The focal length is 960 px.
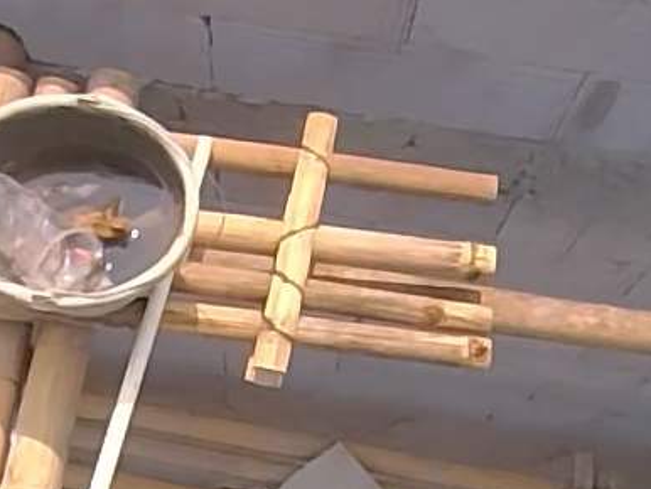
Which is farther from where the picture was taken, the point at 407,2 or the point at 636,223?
the point at 636,223

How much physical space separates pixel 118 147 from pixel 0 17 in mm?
578

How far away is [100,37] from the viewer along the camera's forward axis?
166.1cm

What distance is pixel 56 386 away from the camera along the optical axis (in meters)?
1.288

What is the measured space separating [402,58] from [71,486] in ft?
2.788

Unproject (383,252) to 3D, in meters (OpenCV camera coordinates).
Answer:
(0.082, 0.011, 1.377)

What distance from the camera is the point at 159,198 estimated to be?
4.243 ft

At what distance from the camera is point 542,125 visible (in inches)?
67.70

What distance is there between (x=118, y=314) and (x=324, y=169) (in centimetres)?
36.3

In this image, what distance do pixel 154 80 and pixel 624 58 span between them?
806 mm

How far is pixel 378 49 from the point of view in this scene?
1569mm

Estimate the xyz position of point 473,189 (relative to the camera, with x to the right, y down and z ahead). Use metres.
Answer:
(0.220, -0.082, 1.456)

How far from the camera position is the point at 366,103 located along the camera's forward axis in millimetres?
1729

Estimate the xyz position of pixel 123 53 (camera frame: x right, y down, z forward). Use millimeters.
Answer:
(-354, -336, 1682)

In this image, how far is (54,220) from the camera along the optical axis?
1144mm

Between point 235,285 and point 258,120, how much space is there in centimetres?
53.5

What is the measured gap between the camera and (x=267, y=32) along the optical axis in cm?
157.2

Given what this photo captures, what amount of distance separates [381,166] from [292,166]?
0.457 ft

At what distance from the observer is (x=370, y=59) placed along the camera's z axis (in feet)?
5.274
